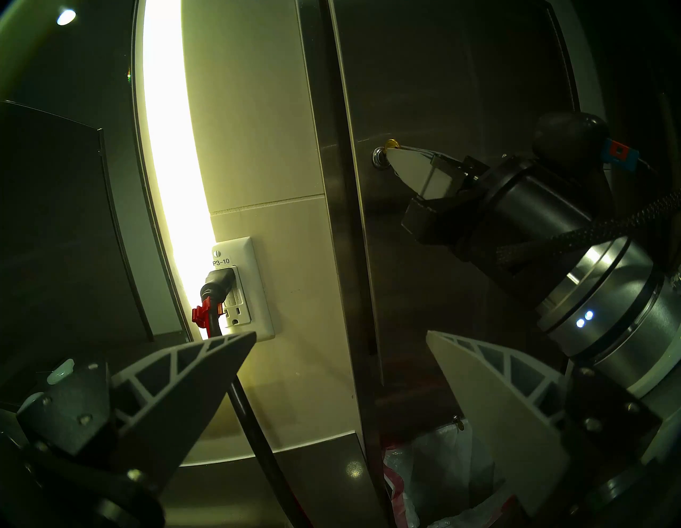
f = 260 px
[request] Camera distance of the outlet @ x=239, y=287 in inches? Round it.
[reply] About 11 inches from the camera.
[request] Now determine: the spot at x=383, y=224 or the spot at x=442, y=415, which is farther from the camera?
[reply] The spot at x=442, y=415 is deeper.
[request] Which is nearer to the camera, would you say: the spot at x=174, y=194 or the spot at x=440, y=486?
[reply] The spot at x=174, y=194 is nearer.
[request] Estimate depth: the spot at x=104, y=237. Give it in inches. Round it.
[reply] It's 8 inches away.
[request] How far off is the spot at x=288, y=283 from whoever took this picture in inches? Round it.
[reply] I'd estimate 11 inches.
